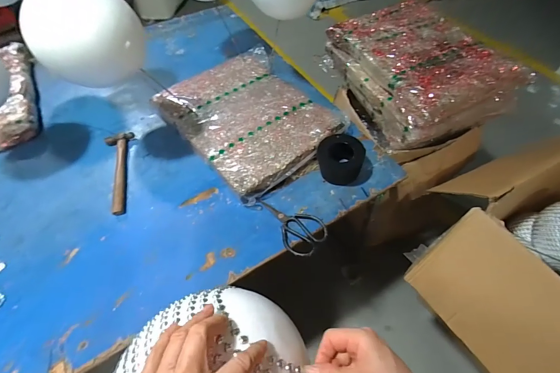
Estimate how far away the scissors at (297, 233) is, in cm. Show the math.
Opposite edges: (261, 205), (325, 224)
Actual size across the line of sight: about 15.0 cm
Size in the image = sqrt((325 - 261)^2 + (224 - 205)^2) = 67 px
Focal length: about 310 px
Depth = focal length * actual size / size in the image = 310 * 15.0 / 67 = 69.4 cm
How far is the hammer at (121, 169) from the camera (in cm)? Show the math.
Opposite edges: (122, 132), (113, 214)
Actual size across the line of sight: about 21.4 cm
Size in the image = sqrt((122 - 113)^2 + (214 - 132)^2) = 82 px
Depth = focal length * actual size / size in the image = 310 * 21.4 / 82 = 80.9 cm
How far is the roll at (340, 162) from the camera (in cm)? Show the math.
Opposite edges: (341, 133), (341, 185)
Actual size across the line of sight: about 13.1 cm
Size in the image = 185 - 133 = 52 px
Depth = focal length * actual size / size in the image = 310 * 13.1 / 52 = 78.1 cm
